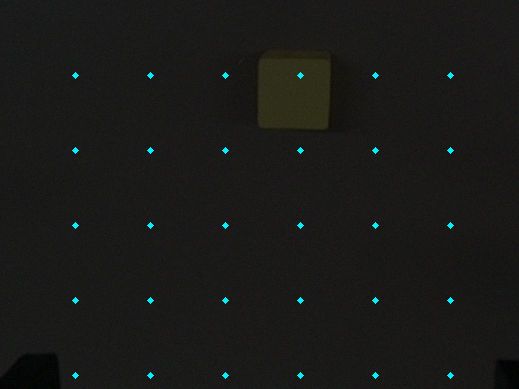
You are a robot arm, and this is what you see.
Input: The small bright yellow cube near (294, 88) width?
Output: 5.3 cm
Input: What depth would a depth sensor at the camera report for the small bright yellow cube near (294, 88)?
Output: 51.1 cm
